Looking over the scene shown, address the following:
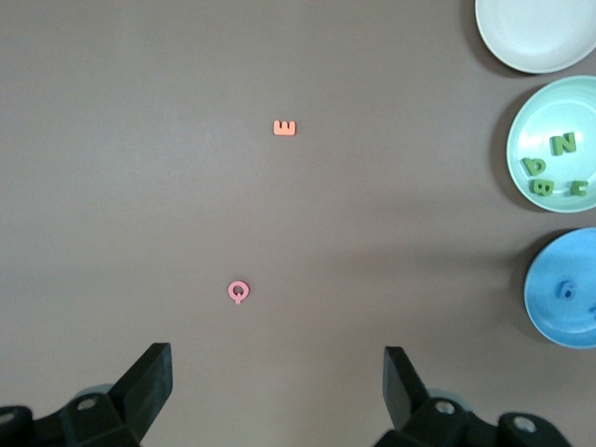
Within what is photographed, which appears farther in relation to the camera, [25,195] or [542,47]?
[25,195]

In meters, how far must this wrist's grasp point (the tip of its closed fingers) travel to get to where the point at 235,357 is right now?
0.492

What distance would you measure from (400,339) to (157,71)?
22.92 inches

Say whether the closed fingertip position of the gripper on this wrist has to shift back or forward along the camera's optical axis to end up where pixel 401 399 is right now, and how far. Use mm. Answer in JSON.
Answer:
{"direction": "back", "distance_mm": 42}

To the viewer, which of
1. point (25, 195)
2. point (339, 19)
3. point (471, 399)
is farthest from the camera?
point (471, 399)

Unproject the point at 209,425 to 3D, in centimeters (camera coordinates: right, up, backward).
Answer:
(-16.4, -35.2, -63.8)

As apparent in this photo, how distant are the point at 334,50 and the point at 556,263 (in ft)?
1.591

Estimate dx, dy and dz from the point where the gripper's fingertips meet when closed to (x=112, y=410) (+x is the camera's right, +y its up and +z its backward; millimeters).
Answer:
(-47, 7, 56)

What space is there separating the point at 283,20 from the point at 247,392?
0.608 m

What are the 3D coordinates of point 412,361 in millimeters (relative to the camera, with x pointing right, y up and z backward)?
(190, -230, -615)

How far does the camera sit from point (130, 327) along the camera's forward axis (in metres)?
0.613

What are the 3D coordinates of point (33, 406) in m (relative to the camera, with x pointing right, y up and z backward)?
(-0.476, -0.318, -0.637)

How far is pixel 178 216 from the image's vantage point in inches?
22.97

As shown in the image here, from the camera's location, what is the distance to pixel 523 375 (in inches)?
24.26

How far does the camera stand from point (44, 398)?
63.4cm

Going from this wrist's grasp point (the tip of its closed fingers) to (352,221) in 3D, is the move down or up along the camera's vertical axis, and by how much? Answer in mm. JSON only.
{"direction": "up", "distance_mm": 72}

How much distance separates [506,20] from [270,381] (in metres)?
0.682

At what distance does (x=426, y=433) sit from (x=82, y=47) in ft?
2.193

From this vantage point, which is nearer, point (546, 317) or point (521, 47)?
point (521, 47)

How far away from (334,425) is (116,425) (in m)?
0.619

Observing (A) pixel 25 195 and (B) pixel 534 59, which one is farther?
(A) pixel 25 195

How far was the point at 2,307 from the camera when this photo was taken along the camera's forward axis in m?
0.610

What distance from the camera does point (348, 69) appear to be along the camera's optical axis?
54.6 cm

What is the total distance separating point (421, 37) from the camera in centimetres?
53.8

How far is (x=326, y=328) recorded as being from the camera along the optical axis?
60.8 centimetres

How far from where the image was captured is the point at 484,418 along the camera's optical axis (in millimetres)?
629

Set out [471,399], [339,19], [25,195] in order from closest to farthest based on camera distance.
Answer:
[339,19] < [25,195] < [471,399]
